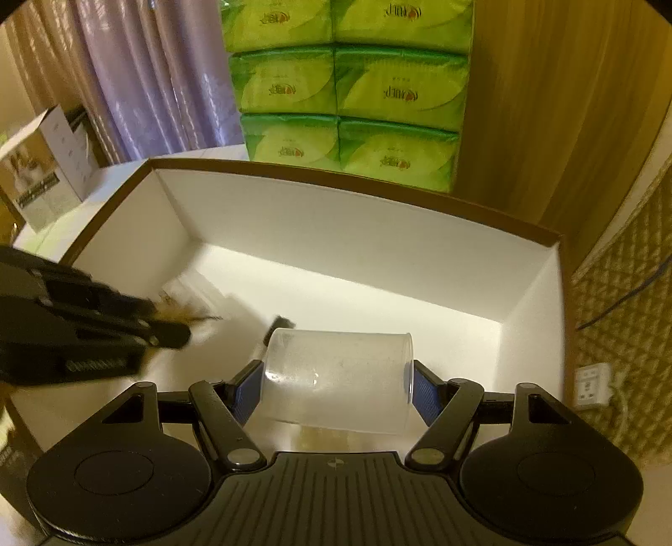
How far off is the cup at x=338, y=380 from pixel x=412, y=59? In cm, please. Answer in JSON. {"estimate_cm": 28.5}
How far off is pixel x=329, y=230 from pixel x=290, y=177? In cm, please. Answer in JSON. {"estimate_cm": 5.2}
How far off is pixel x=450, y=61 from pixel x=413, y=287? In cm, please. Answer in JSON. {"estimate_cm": 21.7}
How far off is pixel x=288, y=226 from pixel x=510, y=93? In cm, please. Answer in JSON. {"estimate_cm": 37.1}
